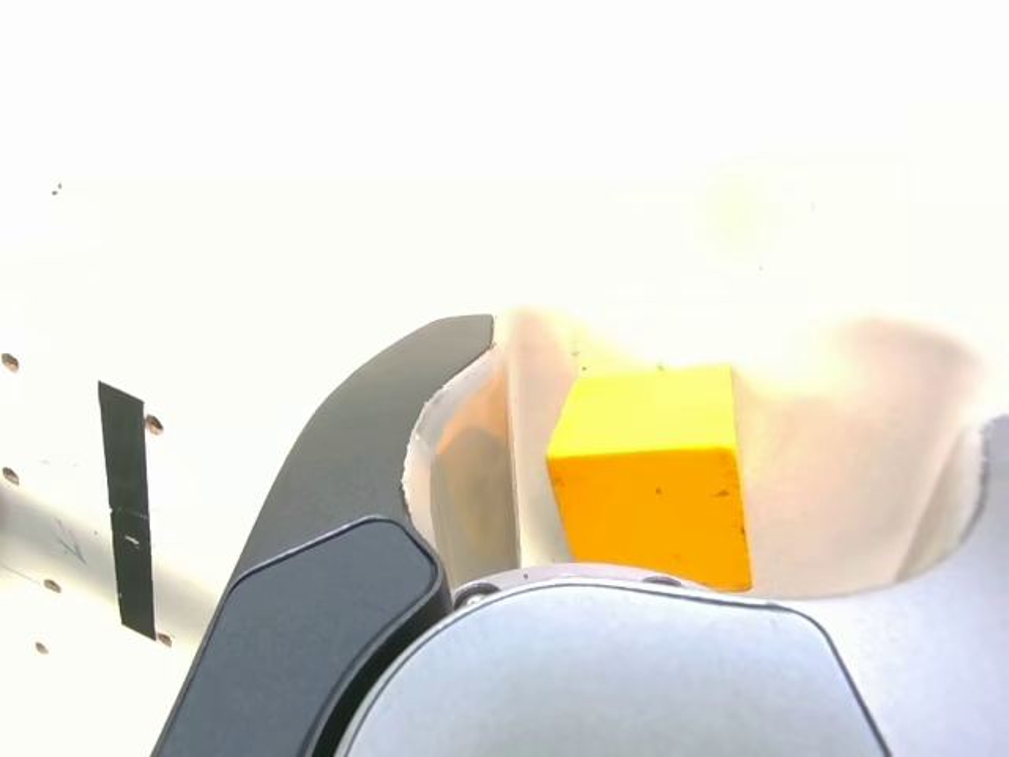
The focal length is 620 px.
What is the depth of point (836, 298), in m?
0.141
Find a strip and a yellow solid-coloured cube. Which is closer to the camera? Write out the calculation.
Strip: at (120, 409), depth ~ 22.9 cm
Yellow solid-coloured cube: at (642, 461), depth ~ 12.9 cm
Depths: 12.9 < 22.9
Closer to the camera: yellow solid-coloured cube
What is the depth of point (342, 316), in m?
0.182
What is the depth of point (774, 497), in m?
0.169
